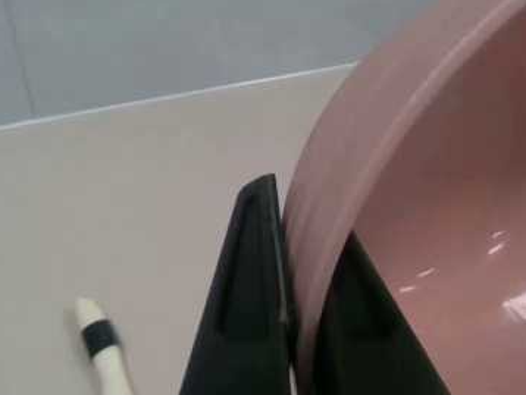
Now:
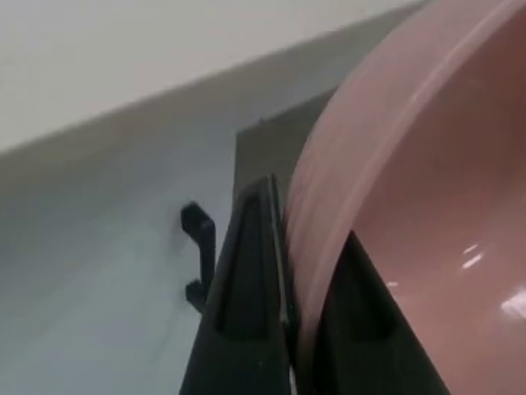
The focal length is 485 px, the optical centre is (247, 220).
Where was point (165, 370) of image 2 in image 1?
out of view
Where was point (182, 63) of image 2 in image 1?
out of view
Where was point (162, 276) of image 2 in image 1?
out of view
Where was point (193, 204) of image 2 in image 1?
out of view
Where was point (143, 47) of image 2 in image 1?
out of view
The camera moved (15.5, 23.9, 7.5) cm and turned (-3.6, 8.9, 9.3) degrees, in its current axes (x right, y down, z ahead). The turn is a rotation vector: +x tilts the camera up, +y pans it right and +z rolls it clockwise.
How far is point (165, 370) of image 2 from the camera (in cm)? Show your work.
Match in image 1: out of view, so can't triangulate
Depth ≈ 46.4 cm
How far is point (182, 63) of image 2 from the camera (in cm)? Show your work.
Match in image 1: out of view, so can't triangulate
Depth ≈ 23.7 cm
